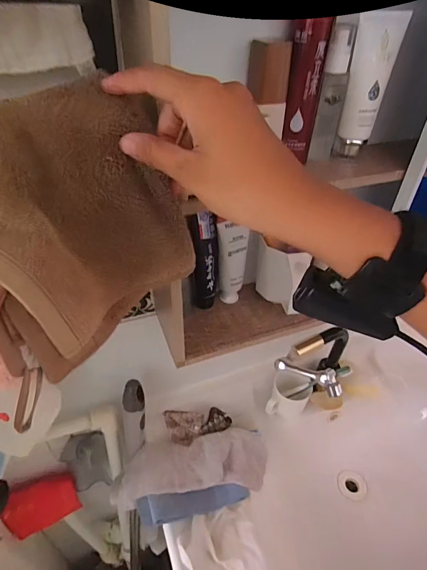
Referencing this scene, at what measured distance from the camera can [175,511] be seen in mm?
578

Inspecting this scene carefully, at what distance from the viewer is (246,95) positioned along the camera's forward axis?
0.209 meters

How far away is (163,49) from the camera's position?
9.35 inches

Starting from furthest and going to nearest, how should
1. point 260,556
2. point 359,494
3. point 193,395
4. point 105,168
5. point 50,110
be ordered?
point 359,494 → point 193,395 → point 260,556 → point 105,168 → point 50,110

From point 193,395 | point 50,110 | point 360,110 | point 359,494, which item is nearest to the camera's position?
point 50,110

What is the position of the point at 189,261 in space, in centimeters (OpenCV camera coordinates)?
(-2.1, -2.1, 30.6)

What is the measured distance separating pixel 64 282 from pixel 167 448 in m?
0.498

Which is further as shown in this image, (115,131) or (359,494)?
(359,494)

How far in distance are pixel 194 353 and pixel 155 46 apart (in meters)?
0.343

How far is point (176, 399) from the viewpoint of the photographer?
67.6 cm

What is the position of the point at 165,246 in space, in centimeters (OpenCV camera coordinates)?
(-3.9, -3.2, 28.7)

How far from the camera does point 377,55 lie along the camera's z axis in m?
0.374

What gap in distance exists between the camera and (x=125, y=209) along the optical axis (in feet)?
0.848

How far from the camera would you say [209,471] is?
23.92 inches

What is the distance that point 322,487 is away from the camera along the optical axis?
25.12 inches

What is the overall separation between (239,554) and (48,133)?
0.638m

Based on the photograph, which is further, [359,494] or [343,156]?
[359,494]

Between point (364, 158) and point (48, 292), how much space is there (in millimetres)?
396

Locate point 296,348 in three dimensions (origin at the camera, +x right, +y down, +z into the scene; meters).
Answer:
(0.141, 0.109, 0.597)

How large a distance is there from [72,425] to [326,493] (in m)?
0.465

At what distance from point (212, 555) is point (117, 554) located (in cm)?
54.4

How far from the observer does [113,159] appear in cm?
23.5
